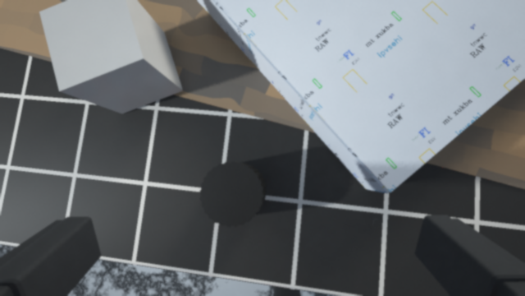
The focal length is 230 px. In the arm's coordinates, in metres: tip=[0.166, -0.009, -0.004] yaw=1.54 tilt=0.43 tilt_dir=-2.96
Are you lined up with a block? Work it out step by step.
Block: pixel (109, 53)
Where the gripper would land: (269, 205)
Error right in the image ≈ -0.072 m
Error up in the image ≈ 0.076 m
Image right, in the arm's axes = (cos(yaw), sin(yaw)) = (cos(1.54), sin(1.54)) = (0.031, 1.000)
Image up, in the arm's axes = (-sin(yaw), cos(yaw)) = (-1.000, 0.031)
Move = error right · image right + error up · image up = -0.072 · (0.031, 1.000) + 0.076 · (-1.000, 0.031) = (-0.078, -0.070) m
Goal = tip + move = (0.166, -0.009) + (-0.078, -0.070) = (0.088, -0.079) m
Distance to move = √((-0.078)² + (-0.070)²) = 0.105 m
Lined up (within 0.02 m)? 0.105 ≥ 0.02, so no
